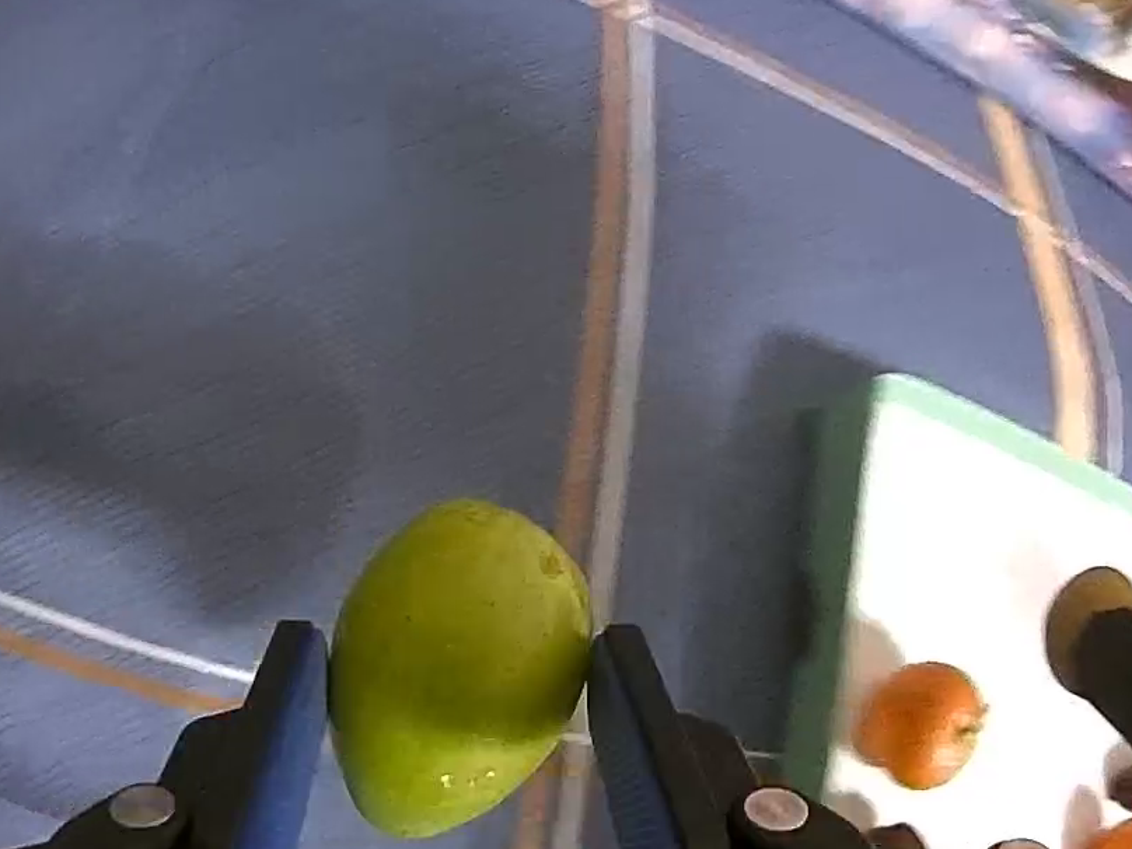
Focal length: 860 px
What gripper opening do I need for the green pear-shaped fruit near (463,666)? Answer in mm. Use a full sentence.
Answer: The breadth of the green pear-shaped fruit near (463,666) is about 38mm.
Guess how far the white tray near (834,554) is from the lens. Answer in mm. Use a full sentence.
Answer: The camera is separated from the white tray near (834,554) by 198mm.
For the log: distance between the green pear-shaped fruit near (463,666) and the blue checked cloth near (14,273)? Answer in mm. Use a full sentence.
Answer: Between the green pear-shaped fruit near (463,666) and the blue checked cloth near (14,273), the distance is 134mm.
